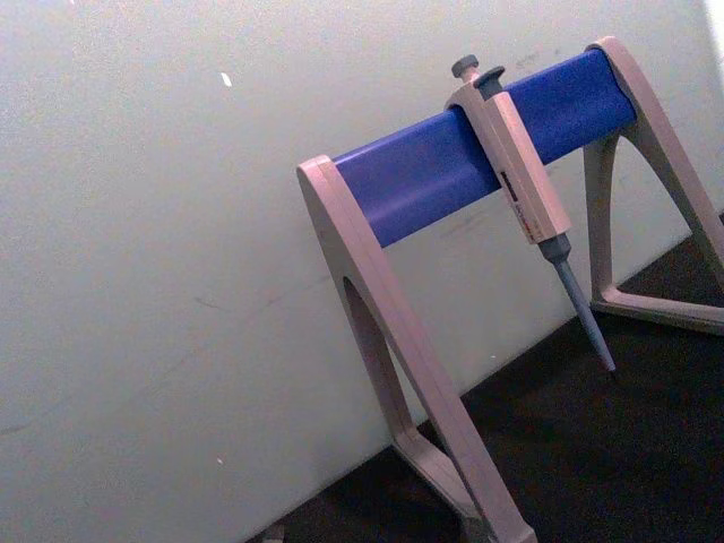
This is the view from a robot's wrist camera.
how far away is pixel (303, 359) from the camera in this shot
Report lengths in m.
0.386
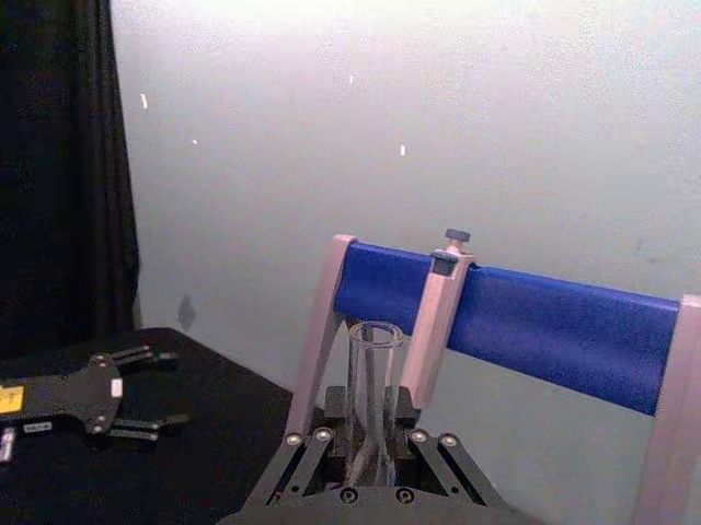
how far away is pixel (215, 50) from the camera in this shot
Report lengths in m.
0.677
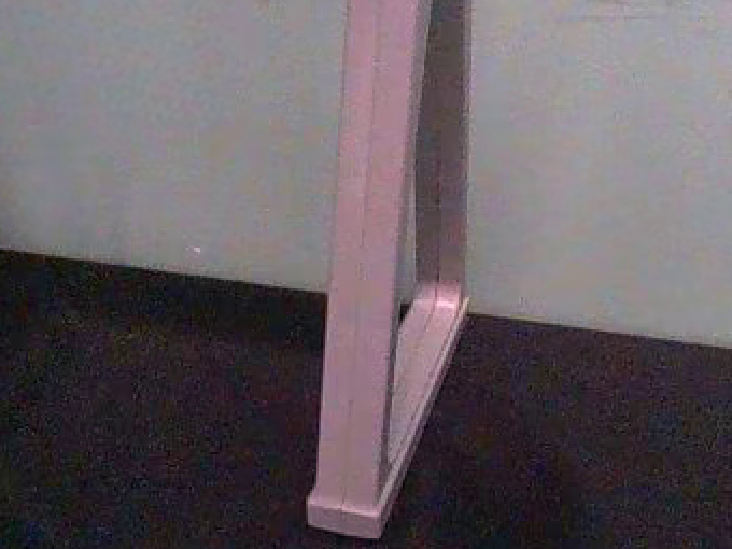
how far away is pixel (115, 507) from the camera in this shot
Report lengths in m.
0.285
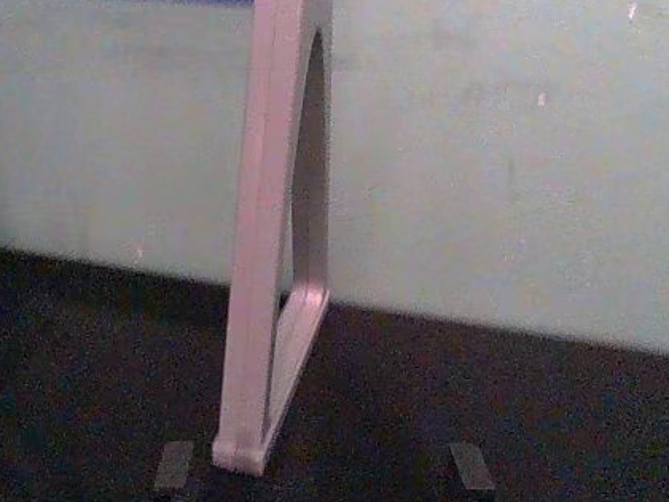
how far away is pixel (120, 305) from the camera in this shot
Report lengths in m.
0.418
